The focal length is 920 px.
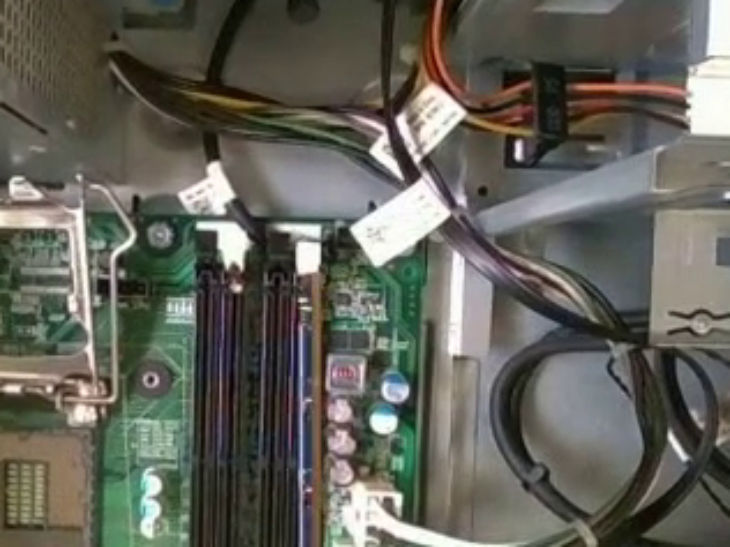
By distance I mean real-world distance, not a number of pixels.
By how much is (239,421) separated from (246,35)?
11.8 cm

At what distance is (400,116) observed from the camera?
0.818 feet

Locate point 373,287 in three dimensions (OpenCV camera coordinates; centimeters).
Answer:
(0.2, 0.4, 27.8)

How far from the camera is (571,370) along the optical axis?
0.297 meters

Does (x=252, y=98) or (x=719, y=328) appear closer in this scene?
(x=719, y=328)

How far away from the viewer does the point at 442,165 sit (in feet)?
0.931

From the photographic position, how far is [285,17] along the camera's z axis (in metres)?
0.286

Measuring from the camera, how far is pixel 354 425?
27.3cm

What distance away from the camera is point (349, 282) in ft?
0.907

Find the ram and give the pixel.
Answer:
(310, 455)

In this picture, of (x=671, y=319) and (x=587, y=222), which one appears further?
(x=587, y=222)

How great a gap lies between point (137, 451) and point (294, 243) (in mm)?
80

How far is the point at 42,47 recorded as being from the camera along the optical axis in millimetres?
183

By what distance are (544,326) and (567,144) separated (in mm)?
56

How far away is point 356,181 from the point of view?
0.941 feet

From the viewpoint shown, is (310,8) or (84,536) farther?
(310,8)

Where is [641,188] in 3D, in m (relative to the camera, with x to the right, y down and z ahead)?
(0.042, -0.013, 0.149)

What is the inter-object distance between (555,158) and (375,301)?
0.069 metres
